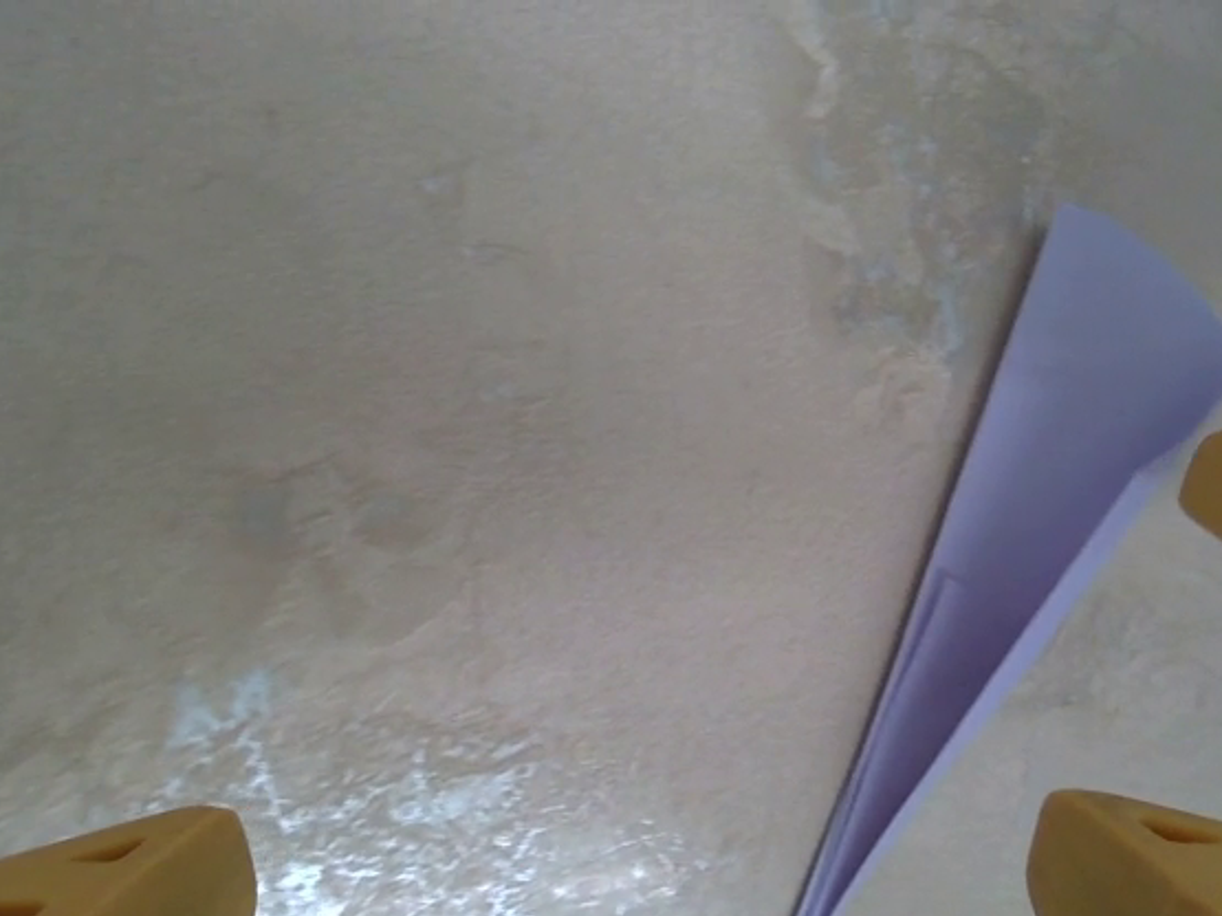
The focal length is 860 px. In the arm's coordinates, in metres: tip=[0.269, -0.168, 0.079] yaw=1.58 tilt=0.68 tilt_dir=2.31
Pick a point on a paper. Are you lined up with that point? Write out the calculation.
Paper: pixel (1115, 364)
Where the gripper would land if it went straight down: (439, 710)
Gap right in the picture ≈ 0.188 m
Gap up in the picture ≈ 0.075 m
Picture right, in the arm's axes = (cos(yaw), sin(yaw)) = (cos(1.58), sin(1.58)) = (-0.009, 1.000)
Picture up, in the arm's axes = (-sin(yaw), cos(yaw)) = (-1.000, -0.009)
Move = gap right × picture right + gap up × picture up = 0.188 × (-0.009, 1.000) + 0.075 × (-1.000, -0.009) = (-0.077, 0.187) m
Goal = tip + move = (0.269, -0.168) + (-0.077, 0.187) = (0.192, 0.019) m
Length of the move = √((-0.077)² + 0.187²) = 0.202 m
Lined up (within 0.02 m)? 0.202 ≥ 0.02, so no
